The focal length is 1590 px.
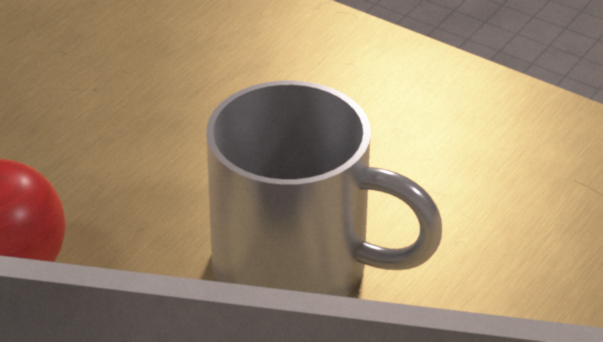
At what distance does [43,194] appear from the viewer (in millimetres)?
693

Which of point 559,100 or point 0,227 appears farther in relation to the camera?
point 559,100

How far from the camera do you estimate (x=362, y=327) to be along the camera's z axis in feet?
1.97

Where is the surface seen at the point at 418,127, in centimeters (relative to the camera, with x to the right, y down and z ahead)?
(5.9, -2.2, 80.4)

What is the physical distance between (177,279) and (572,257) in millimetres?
210

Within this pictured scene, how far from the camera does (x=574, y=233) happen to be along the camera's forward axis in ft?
2.44

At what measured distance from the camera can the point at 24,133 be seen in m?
0.80

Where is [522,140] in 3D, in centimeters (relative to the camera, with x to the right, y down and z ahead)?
(11.1, -1.5, 79.7)

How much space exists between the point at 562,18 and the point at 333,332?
1648 millimetres

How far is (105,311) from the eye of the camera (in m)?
0.62

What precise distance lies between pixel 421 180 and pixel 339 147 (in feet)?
0.24

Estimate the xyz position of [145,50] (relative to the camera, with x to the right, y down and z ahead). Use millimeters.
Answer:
(-84, -65, 854)

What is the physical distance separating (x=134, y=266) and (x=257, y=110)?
9.2 cm

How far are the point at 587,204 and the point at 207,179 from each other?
0.603ft

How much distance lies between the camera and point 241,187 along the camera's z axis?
663 mm

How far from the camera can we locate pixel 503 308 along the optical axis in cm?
70.7

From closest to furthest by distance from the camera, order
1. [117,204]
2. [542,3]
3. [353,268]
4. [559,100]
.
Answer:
[353,268] < [117,204] < [559,100] < [542,3]

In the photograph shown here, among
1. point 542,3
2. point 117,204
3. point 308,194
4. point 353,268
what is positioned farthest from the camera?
point 542,3

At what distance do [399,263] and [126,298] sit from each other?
0.457 ft

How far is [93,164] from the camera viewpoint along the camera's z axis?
782 millimetres

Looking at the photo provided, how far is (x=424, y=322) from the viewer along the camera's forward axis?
1.959ft

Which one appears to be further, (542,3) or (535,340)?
(542,3)

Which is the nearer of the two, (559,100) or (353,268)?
(353,268)
